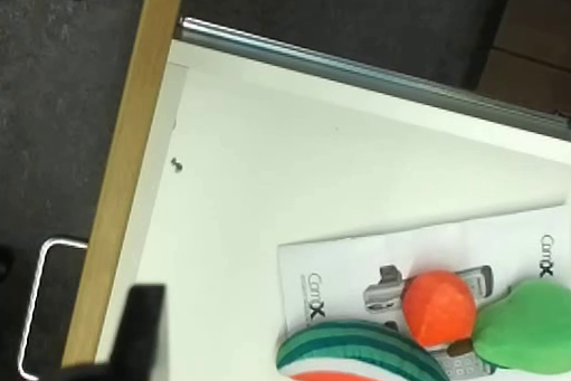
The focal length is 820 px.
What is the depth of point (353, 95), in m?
0.463
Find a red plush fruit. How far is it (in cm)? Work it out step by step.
Position in the image: (438, 308)
Opposite edges: (428, 270), (449, 345)
Apparent size = √((449 − 428)² + (345 − 270)²) = 78 px
Physical size ≈ 5.4 cm
Depth = focal length × physical size ÷ apparent size = 820 × 5.4 ÷ 78 = 56.8 cm
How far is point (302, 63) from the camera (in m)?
0.497
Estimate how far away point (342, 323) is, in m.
0.587
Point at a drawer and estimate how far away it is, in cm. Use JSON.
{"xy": [234, 172], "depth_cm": 56.5}
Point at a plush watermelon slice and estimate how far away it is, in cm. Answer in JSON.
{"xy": [362, 362], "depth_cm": 55.6}
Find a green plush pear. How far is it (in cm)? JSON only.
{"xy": [535, 326], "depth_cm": 56.0}
